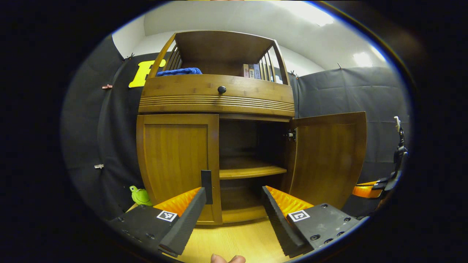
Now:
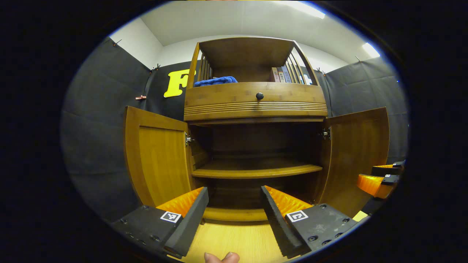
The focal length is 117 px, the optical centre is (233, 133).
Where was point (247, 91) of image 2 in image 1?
[210, 84]
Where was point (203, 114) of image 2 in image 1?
[158, 105]
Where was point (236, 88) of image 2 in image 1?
[198, 80]
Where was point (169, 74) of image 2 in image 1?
[139, 64]
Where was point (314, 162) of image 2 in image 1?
[278, 164]
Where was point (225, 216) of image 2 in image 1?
hidden
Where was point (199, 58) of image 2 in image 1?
[170, 48]
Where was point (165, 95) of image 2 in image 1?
[130, 85]
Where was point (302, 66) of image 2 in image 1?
[276, 67]
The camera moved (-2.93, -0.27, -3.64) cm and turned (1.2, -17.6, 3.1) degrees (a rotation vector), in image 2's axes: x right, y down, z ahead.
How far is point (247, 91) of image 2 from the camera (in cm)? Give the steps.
Match in image 1: (210, 84)
Lens distortion: too large to triangulate
Estimated depth ≈ 40.2 cm
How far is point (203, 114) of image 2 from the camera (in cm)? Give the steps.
Match in image 1: (158, 105)
Lens distortion: too large to triangulate
Estimated depth ≈ 41.0 cm
